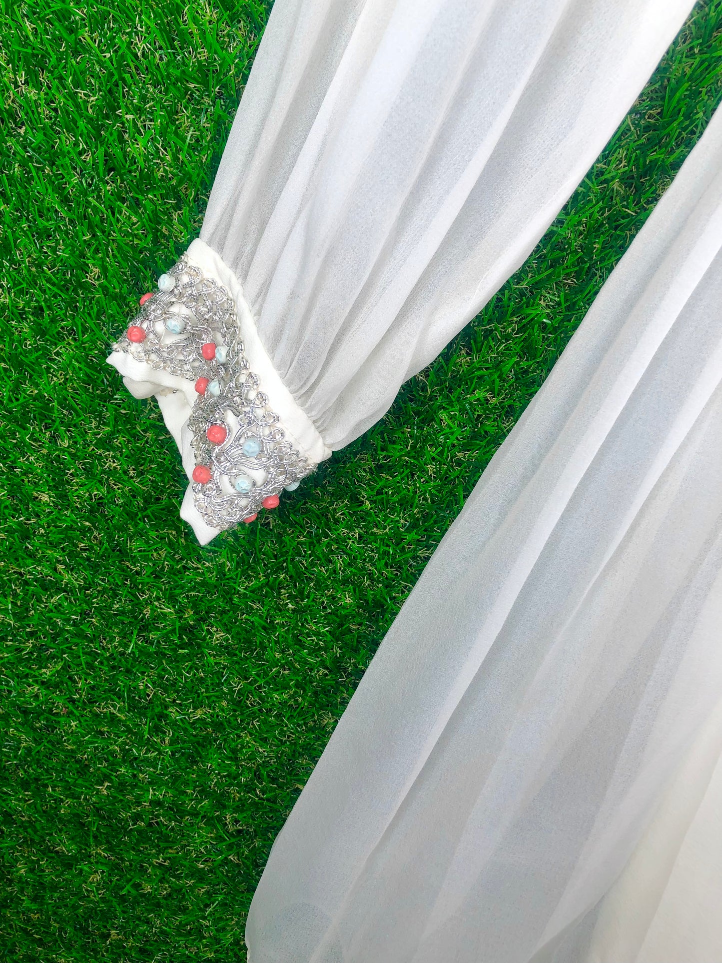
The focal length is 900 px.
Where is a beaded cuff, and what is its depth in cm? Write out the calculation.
Position in the image: (221, 400)
Edges: (167, 275), (265, 507)
Apparent size = sqrt((265 - 167)^2 + (507 - 275)^2) = 252 px
True size ≈ 10.0 cm
Distance = focal length * true size / apparent size = 900 * 10.0 / 252 = 35.7 cm
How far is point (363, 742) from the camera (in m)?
0.389
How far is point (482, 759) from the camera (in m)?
0.358
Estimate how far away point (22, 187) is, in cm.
44.1
